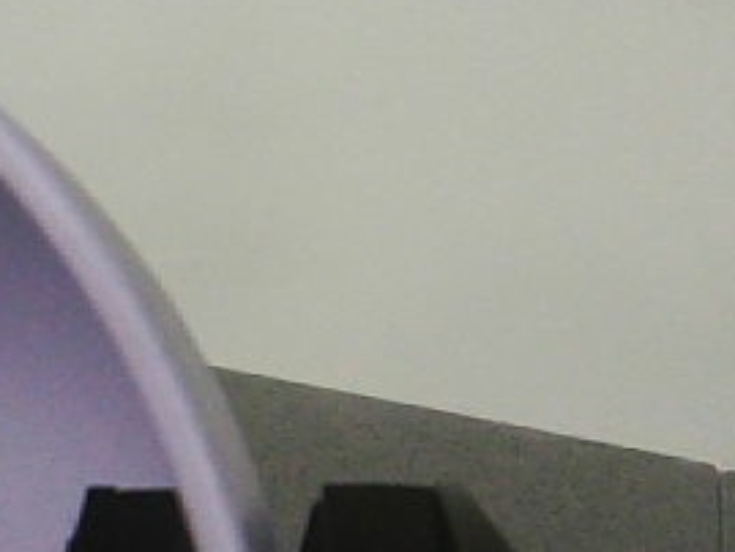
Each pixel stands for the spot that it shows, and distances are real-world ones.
The vector from the spot at [520, 342] to the spot at [168, 86] has a length of 219 millimetres.
The vector from the spot at [127, 50] to the spot at [301, 433] has a length of 212 millimetres.
The vector from the spot at [34, 47] to the spot at [88, 340] has a length of 573 millimetres.
The distance between the lens and the spot at [520, 342] is 688 millimetres.
In camera coordinates, the spot at [127, 50] has a depth of 668 millimetres.
The spot at [88, 340] lies at roughly 138 millimetres from the camera.
Of the spot at [34, 47] and the spot at [99, 225], the one nearer the lens is the spot at [99, 225].
